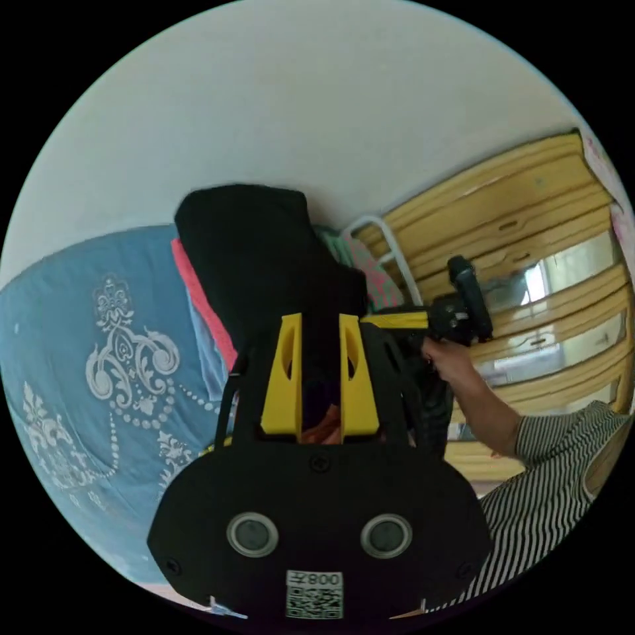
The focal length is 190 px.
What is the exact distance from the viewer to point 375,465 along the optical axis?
0.149ft

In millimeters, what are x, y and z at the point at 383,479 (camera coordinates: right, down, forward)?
(19, 46, 42)

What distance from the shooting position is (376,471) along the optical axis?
4.4 cm

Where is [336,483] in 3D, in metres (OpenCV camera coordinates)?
(0.005, 0.046, 0.042)

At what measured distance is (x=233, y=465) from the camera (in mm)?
44

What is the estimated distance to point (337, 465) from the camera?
46 millimetres

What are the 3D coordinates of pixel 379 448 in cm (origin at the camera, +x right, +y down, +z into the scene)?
(1.9, 4.0, 5.0)

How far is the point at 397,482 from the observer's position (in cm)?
4.0

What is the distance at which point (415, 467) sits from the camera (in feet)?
0.142

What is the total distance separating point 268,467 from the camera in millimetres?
45

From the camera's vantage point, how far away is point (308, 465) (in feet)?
0.151

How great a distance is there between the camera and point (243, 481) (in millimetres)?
41
